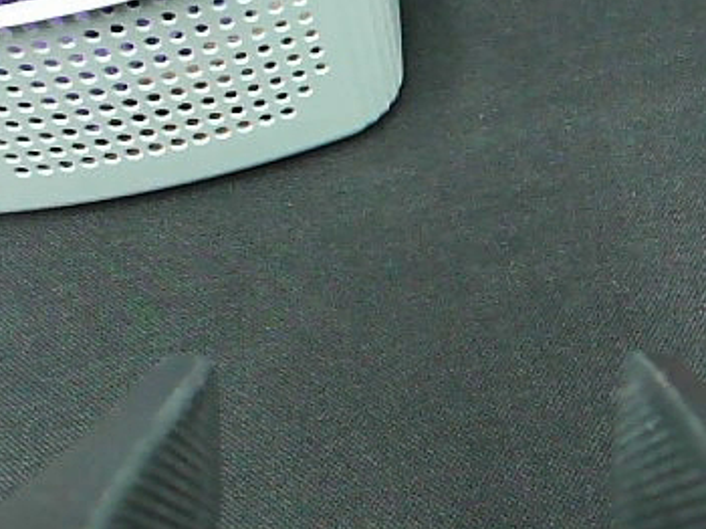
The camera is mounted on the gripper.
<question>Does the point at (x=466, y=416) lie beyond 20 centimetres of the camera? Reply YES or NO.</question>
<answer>YES</answer>
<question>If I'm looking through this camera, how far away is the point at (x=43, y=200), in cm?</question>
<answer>47.4 centimetres</answer>
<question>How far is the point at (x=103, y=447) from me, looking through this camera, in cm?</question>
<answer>9.7 centimetres</answer>
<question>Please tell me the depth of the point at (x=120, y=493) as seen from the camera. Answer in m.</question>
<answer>0.093 metres</answer>
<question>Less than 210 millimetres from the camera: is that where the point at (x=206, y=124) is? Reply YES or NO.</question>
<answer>NO</answer>
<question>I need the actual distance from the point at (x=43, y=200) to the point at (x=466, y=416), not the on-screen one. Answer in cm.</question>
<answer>22.4 centimetres</answer>
